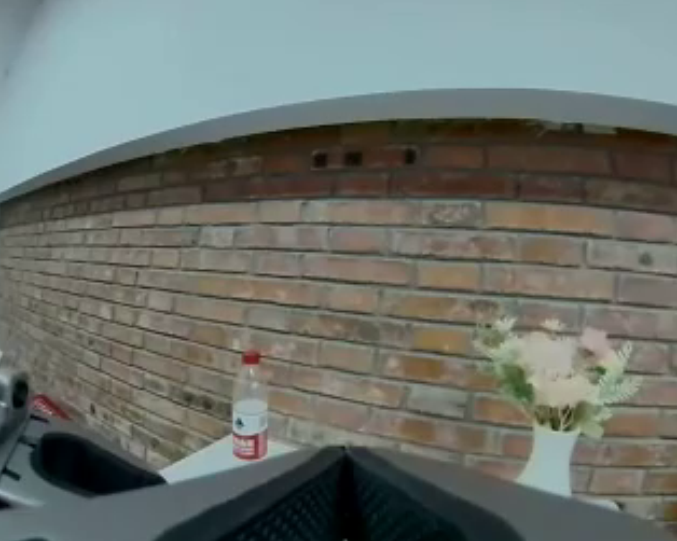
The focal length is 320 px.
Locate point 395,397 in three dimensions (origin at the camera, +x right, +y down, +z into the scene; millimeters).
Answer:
(104, 234, 569)

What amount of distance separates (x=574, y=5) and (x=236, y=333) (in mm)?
908

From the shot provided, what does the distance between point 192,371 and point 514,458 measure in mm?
722

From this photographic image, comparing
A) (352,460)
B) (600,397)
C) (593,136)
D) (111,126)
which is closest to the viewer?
(352,460)

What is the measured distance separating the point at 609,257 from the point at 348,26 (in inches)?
24.13

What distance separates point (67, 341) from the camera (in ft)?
3.253

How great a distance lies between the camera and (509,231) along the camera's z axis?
52.4 centimetres

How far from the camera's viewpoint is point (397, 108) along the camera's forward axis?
527 mm

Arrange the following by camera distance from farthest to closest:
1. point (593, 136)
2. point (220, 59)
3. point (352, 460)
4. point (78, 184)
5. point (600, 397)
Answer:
point (78, 184), point (220, 59), point (593, 136), point (600, 397), point (352, 460)

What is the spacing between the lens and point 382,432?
572mm

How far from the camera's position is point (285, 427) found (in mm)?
645

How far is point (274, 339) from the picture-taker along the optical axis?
0.671 m

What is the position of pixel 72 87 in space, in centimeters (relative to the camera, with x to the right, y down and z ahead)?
(-93.5, -64.2, 88.3)

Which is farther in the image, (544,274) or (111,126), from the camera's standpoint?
(111,126)

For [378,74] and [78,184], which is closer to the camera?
[378,74]

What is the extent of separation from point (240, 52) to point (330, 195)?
358mm

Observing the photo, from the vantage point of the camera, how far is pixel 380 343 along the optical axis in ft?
1.934

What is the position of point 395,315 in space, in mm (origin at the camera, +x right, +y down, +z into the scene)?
(104, 83, 584)

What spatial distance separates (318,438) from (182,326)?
431 millimetres

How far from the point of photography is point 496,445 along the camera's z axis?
0.495 meters

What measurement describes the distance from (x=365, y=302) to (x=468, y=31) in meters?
0.506

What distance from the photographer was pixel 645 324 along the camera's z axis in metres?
0.422

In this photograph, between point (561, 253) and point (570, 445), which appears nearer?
point (570, 445)
